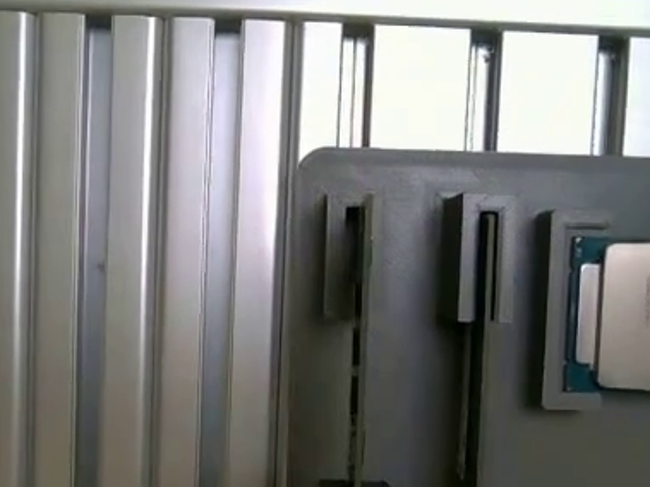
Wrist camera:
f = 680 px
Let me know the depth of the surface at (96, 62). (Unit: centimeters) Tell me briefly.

Maybe 21.5 cm.

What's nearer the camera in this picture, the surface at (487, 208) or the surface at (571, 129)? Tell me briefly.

The surface at (487, 208).

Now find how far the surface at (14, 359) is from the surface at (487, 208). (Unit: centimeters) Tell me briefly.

They're about 15.0 cm apart.

